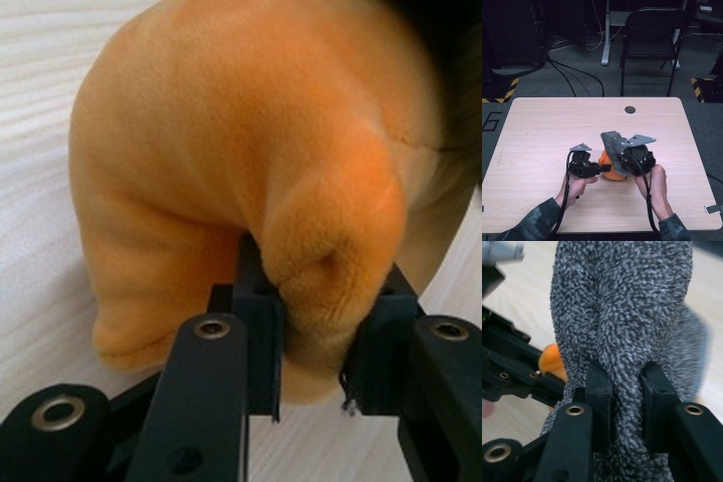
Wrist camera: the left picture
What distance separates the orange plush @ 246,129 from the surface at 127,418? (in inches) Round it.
Looks like 2 inches.

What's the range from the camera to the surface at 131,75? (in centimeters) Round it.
9 centimeters, roughly.

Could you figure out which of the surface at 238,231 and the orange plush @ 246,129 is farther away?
The surface at 238,231 lies farther out.

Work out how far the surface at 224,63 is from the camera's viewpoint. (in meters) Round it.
0.09 meters from the camera.

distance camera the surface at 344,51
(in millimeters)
It's 70 millimeters away.

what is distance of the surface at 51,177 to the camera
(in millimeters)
About 180 millimeters from the camera.

